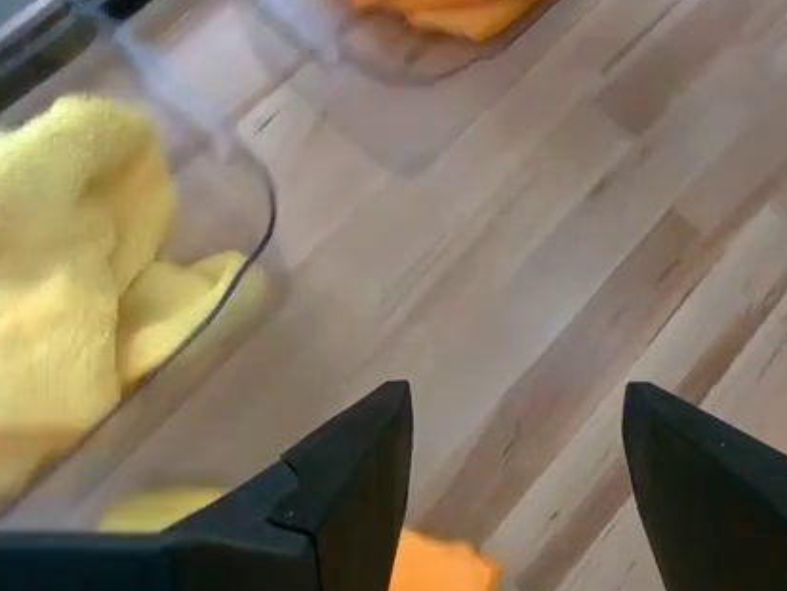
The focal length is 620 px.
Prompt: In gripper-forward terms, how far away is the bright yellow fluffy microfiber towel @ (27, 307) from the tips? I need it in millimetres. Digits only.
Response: 156

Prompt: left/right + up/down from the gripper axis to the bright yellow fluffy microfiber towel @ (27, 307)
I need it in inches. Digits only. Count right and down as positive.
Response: -8.1, 1.5

